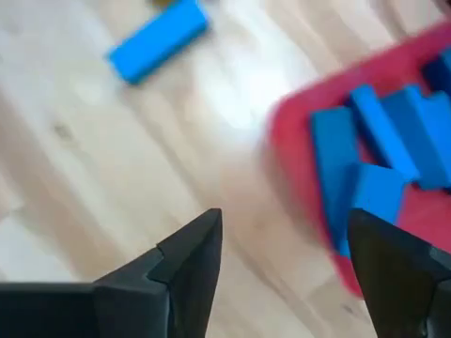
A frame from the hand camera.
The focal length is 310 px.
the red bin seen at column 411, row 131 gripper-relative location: 3.9 inches right, 0.3 inches up, 4.6 inches forward
